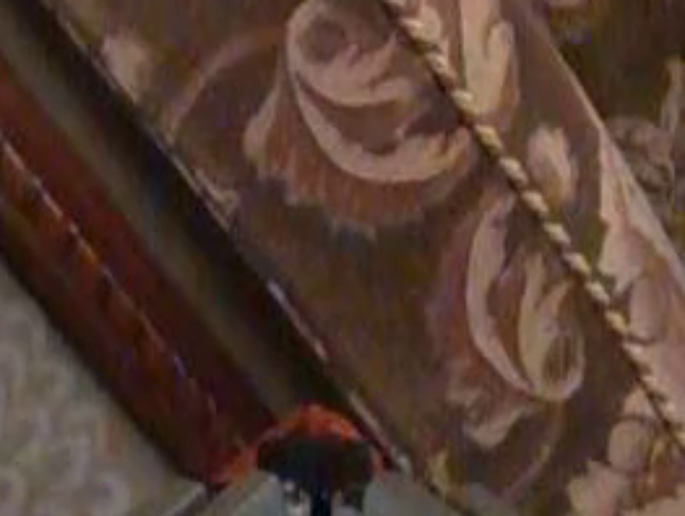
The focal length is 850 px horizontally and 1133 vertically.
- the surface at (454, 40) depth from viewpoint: 21.3 in
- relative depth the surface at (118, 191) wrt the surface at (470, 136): 4.2 in
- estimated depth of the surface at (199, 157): 21.2 in
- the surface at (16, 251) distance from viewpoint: 26.2 in
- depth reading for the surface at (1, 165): 25.1 in
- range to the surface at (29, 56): 24.1 in
